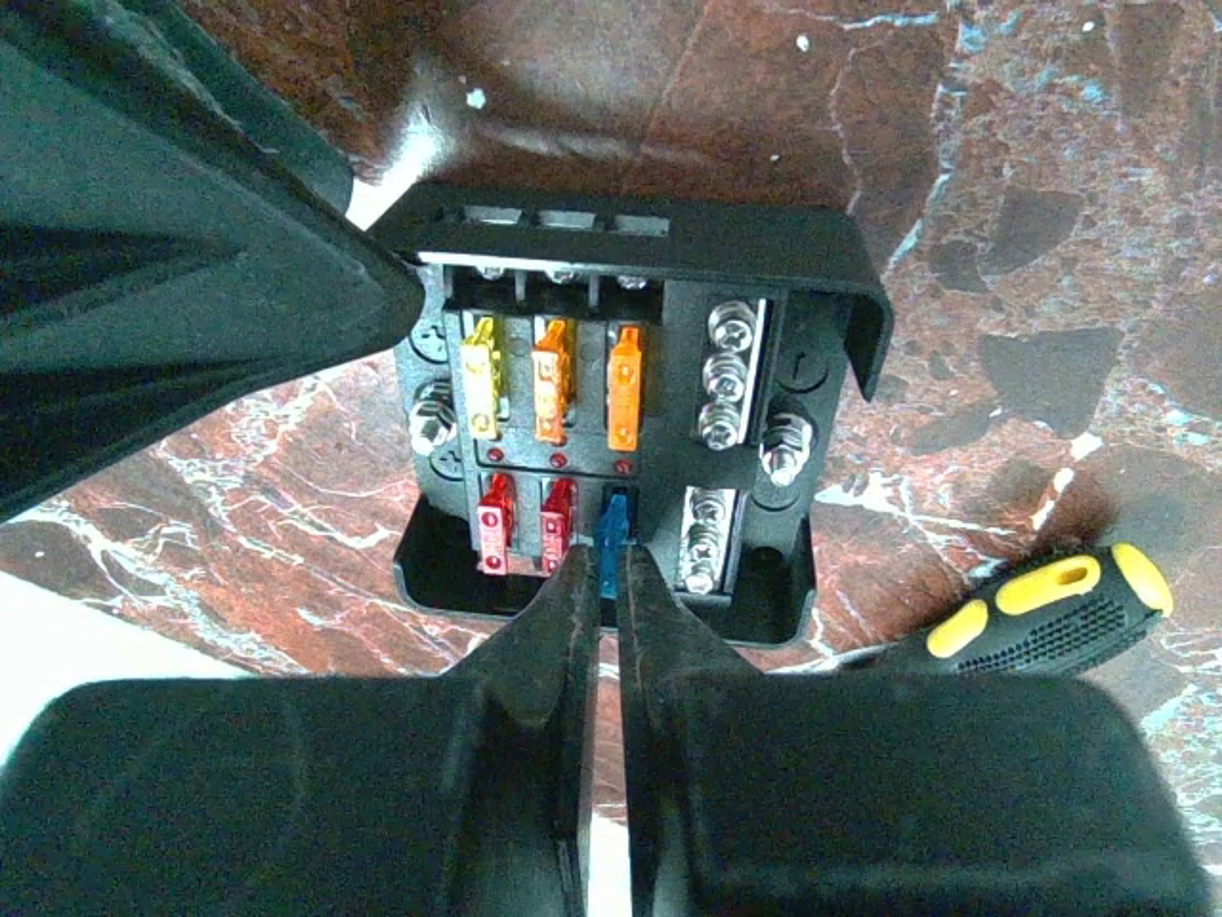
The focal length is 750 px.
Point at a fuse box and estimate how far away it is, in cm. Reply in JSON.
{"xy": [621, 363], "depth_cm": 12.1}
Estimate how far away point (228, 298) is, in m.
0.094
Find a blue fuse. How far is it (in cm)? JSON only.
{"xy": [613, 526], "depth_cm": 14.9}
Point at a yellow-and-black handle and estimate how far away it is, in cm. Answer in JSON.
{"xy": [1062, 616], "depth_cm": 16.1}
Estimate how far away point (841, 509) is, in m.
0.176
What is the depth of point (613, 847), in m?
0.296
